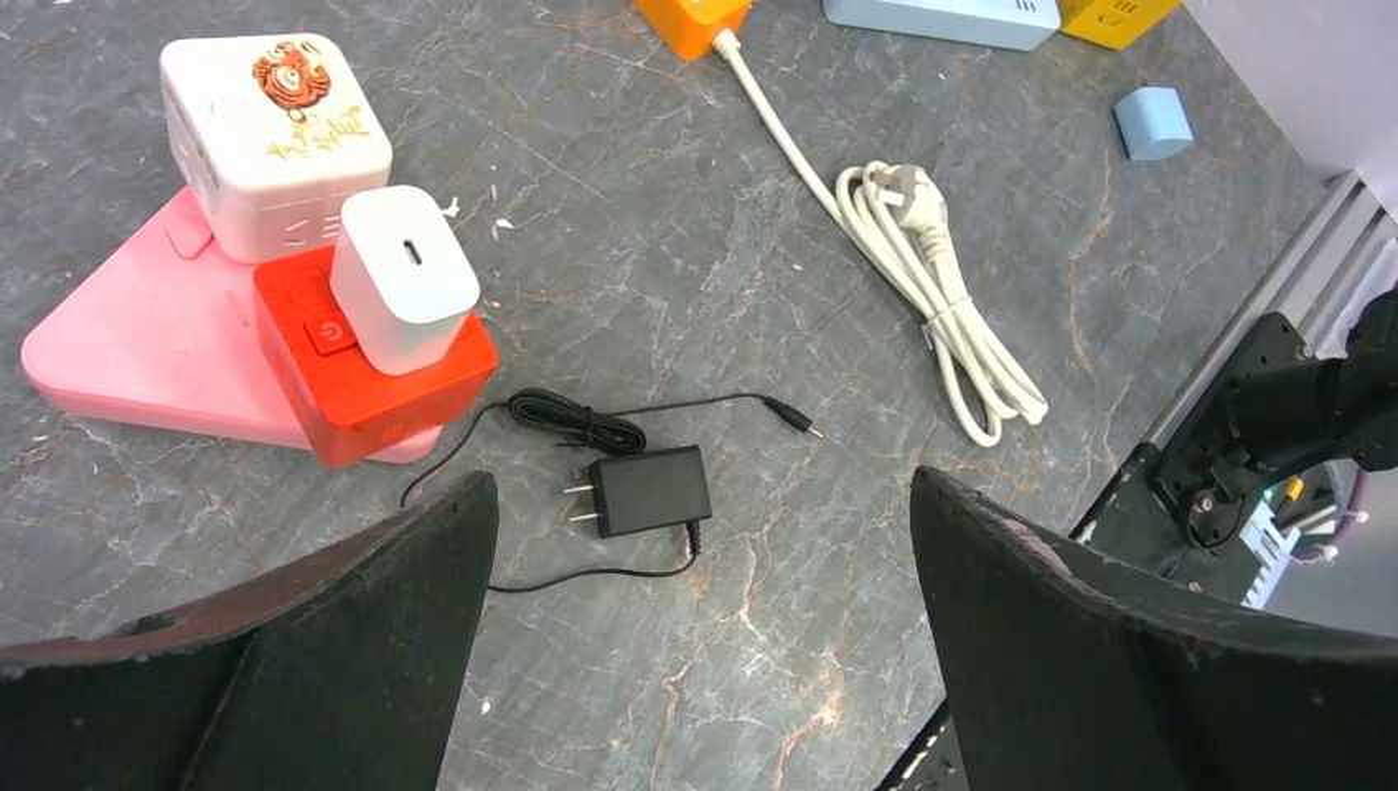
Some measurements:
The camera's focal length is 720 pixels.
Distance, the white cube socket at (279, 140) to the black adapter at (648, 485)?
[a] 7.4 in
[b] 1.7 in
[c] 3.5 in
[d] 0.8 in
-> [a] 7.4 in
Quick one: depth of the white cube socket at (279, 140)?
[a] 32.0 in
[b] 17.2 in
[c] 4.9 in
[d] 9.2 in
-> [d] 9.2 in
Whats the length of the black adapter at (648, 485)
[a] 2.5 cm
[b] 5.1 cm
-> [b] 5.1 cm
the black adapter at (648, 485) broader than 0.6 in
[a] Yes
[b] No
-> [a] Yes
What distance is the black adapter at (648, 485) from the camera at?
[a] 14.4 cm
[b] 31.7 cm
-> [b] 31.7 cm
